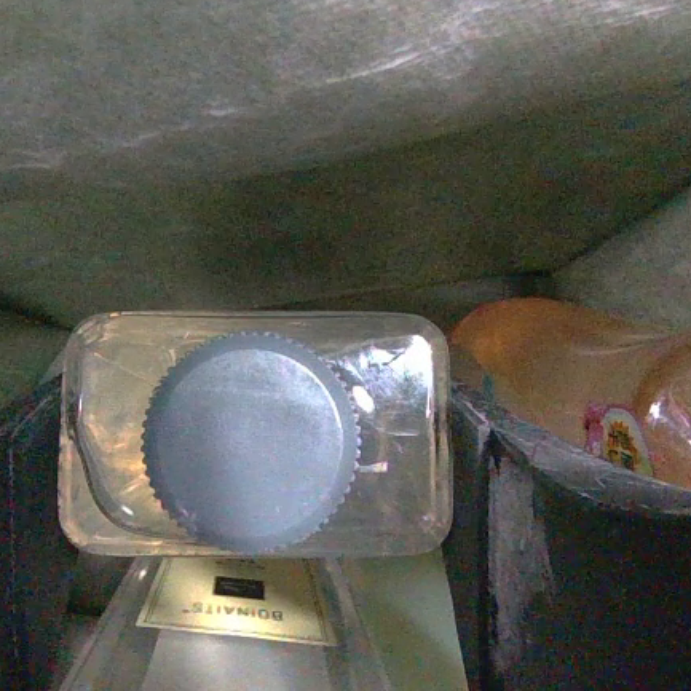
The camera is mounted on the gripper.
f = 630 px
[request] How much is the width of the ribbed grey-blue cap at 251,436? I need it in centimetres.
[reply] Best guess: 3.4 centimetres.
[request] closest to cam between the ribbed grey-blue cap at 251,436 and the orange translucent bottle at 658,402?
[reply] That would be the ribbed grey-blue cap.
